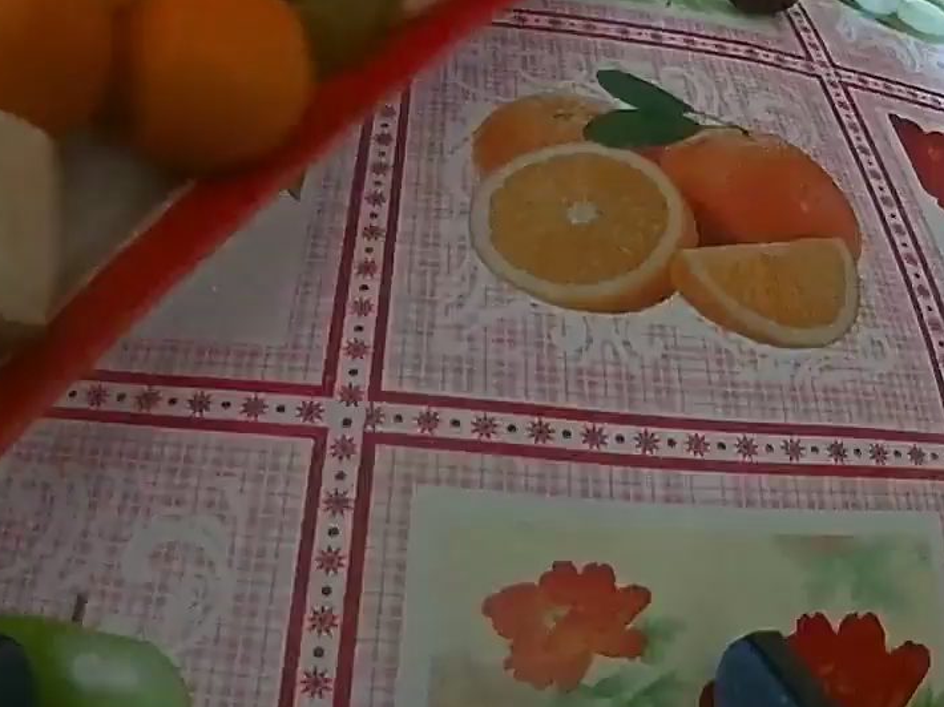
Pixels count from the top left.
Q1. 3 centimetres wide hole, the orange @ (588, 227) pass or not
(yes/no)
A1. No.

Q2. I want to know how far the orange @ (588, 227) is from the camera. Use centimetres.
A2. 15.7

